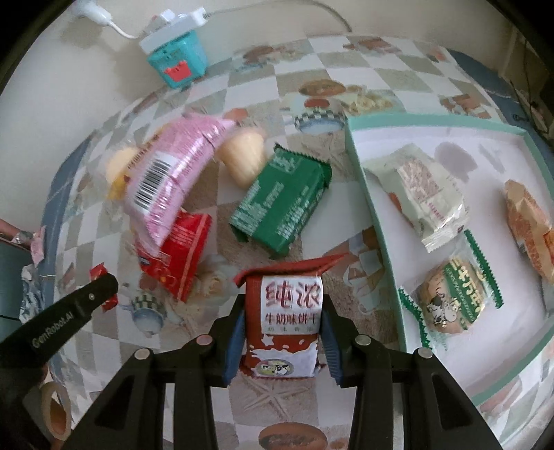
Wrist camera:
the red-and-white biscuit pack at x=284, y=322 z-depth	4 inches
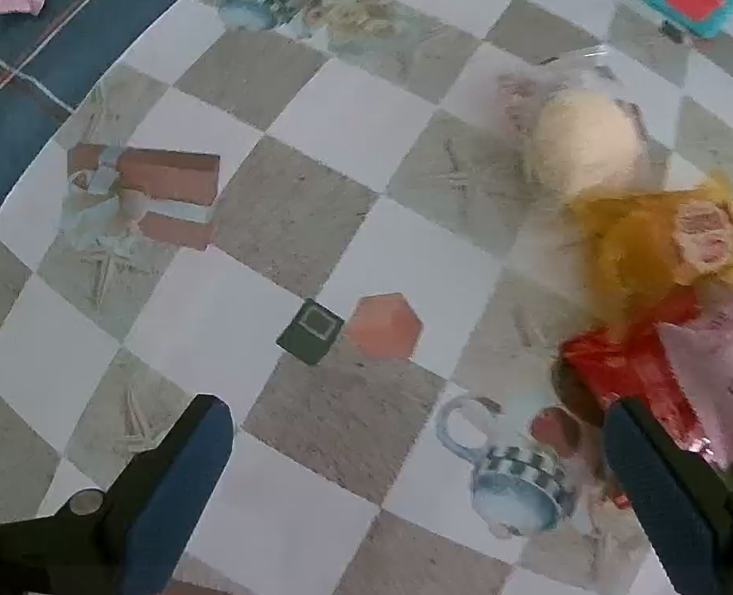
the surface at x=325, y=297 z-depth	8 inches
